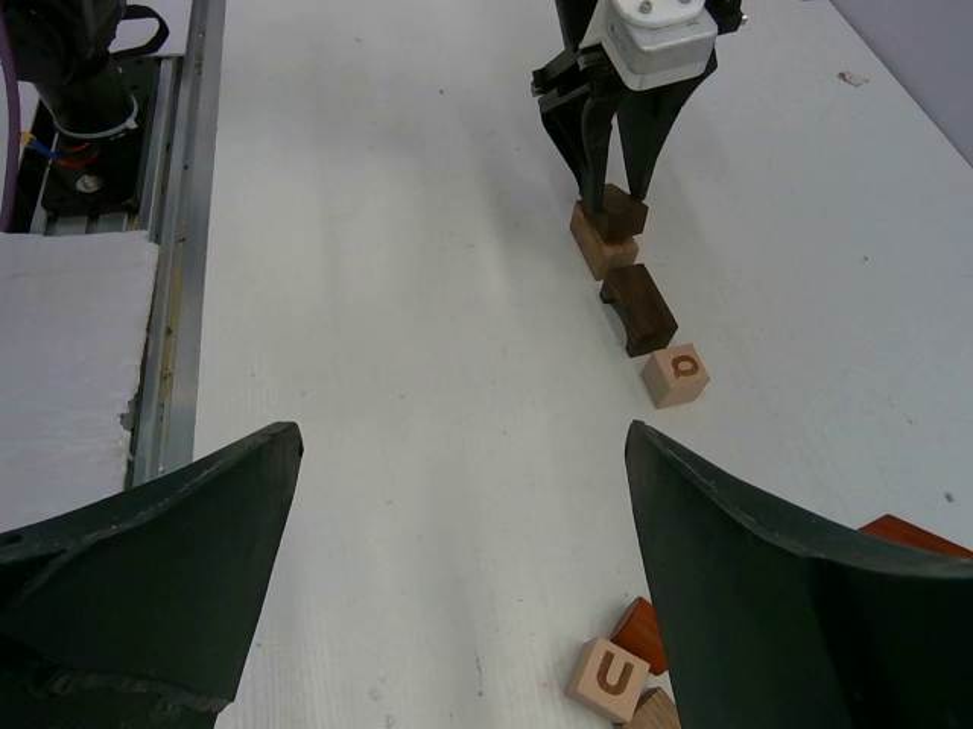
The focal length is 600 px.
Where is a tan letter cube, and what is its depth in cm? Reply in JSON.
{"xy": [610, 676], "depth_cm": 29.6}
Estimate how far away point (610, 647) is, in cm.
30.3
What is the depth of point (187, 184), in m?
0.500
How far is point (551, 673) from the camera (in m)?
0.321
